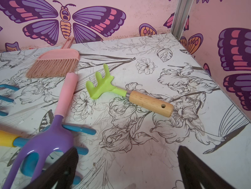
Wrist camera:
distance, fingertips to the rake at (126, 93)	13 centimetres
